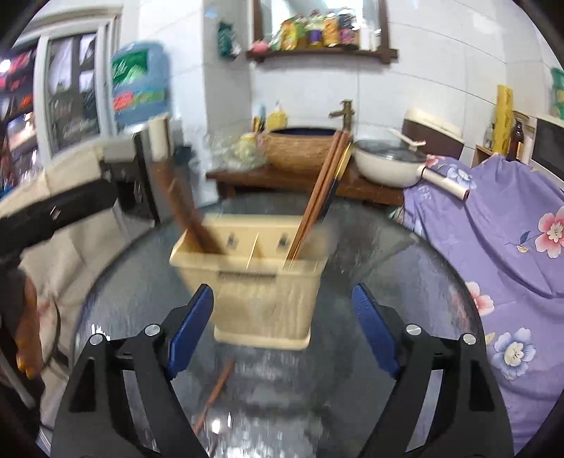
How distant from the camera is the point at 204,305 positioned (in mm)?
98

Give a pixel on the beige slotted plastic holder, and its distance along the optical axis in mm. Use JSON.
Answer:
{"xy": [262, 288], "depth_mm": 191}

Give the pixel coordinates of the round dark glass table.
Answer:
(405, 267)

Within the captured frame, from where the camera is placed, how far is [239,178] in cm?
84.7

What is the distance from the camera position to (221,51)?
2.342 ft

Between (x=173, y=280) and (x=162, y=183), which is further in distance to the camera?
(x=173, y=280)

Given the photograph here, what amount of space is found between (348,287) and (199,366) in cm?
26.5

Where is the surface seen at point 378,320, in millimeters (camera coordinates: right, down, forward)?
(42, 40, 81)

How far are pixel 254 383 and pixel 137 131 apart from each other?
88.6 cm

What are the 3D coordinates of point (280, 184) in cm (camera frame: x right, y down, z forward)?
(-0.5, -15.9, 78.8)

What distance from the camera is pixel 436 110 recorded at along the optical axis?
0.764 meters

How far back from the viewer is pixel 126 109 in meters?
0.633

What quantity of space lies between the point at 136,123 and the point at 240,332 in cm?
95.0

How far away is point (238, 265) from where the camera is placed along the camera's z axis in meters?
0.178

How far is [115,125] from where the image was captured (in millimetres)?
804

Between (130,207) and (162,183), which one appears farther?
(130,207)

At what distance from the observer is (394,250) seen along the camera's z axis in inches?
16.64

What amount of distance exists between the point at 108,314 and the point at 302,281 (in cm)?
37.5

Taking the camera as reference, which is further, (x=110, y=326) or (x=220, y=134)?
(x=220, y=134)
